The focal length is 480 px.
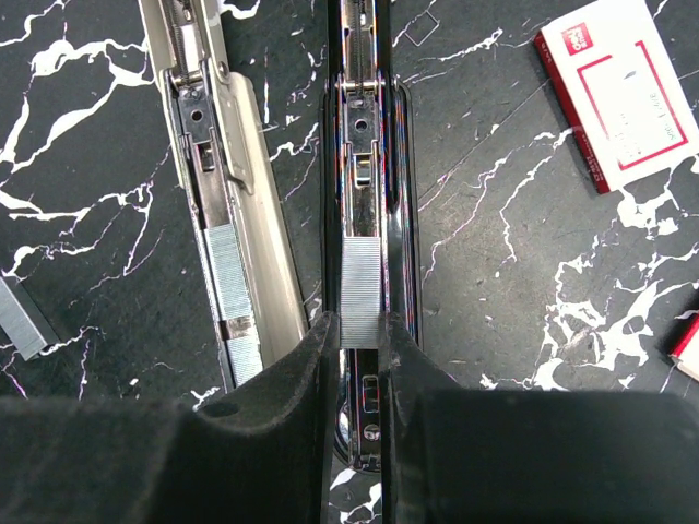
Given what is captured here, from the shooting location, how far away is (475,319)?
18.9 centimetres

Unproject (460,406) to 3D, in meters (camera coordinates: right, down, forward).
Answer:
(0.008, 0.010, 0.033)

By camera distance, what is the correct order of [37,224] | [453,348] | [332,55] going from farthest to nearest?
[37,224] → [453,348] → [332,55]

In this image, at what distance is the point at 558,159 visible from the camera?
0.18 meters

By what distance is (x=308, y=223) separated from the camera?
0.20 m

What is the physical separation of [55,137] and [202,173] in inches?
3.39

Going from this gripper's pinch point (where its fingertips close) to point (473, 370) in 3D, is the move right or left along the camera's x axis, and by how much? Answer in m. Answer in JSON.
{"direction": "right", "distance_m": 0.047}

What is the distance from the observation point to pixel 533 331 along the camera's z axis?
18.6 centimetres

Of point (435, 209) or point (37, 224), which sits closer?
point (435, 209)

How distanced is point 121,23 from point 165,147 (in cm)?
5.7

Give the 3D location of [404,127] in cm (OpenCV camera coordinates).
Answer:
(2.2, -5.2, 18.4)

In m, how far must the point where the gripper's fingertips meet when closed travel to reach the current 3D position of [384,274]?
0.02

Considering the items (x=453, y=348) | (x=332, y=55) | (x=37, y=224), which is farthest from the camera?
(x=37, y=224)

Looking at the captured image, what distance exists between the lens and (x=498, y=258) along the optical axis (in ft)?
0.62

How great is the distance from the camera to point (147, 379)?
0.21 meters

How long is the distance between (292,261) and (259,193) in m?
0.03

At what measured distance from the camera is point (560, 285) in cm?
18.5

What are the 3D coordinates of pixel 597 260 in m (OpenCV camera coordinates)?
(0.100, -0.001, 0.182)

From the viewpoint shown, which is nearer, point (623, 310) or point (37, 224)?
point (623, 310)

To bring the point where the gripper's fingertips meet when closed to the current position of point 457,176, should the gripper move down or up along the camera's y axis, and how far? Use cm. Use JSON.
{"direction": "up", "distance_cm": 5.4}

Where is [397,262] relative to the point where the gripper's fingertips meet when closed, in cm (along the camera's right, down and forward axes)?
(1.4, -1.9, 2.1)

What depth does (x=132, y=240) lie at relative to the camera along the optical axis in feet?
0.69

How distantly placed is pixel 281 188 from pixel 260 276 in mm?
38

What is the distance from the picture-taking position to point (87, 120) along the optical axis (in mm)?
212

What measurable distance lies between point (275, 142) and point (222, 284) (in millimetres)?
65

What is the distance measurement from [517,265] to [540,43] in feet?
0.29
